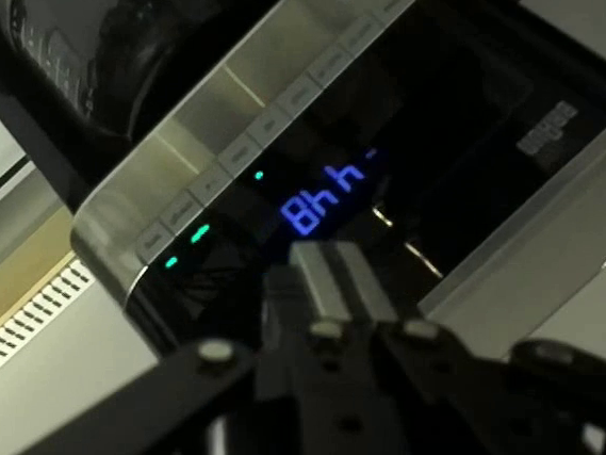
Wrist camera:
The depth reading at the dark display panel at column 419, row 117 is 28.5 centimetres.
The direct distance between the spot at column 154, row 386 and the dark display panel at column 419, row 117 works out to 19.4 centimetres.
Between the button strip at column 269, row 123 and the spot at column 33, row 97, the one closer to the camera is the button strip at column 269, row 123.
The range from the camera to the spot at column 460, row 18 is 29.0 centimetres.
